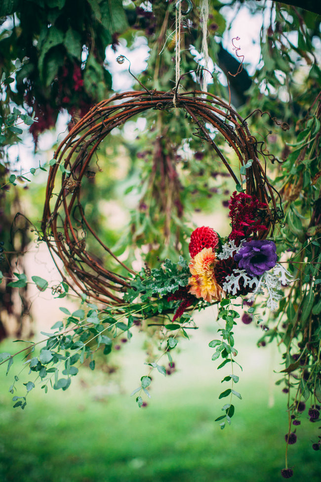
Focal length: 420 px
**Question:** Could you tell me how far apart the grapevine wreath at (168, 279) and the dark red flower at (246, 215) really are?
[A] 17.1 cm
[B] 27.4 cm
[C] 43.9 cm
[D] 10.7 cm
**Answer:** [A] 17.1 cm

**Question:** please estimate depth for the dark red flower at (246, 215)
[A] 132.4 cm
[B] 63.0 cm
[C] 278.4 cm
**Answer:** [B] 63.0 cm

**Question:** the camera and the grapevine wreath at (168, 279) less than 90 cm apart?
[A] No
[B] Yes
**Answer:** [B] Yes

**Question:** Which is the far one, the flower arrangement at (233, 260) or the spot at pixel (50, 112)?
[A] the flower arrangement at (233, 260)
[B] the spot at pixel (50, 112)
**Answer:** [B] the spot at pixel (50, 112)

